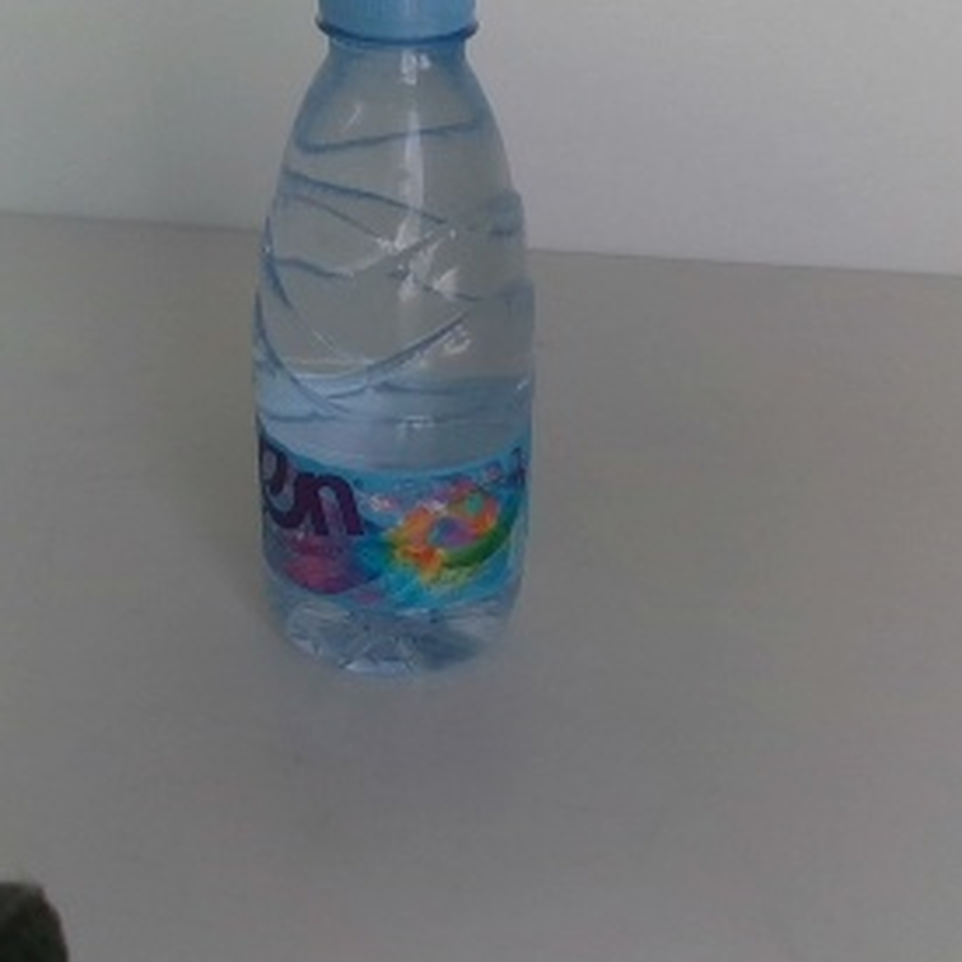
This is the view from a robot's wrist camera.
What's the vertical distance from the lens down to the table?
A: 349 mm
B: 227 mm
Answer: B
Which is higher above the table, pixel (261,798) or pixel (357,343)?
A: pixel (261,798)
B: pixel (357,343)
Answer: B
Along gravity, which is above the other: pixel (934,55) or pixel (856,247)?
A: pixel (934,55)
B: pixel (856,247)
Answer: A
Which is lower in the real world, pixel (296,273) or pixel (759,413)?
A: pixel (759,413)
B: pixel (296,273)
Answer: A
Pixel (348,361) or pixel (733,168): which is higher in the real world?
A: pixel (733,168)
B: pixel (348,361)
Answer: B
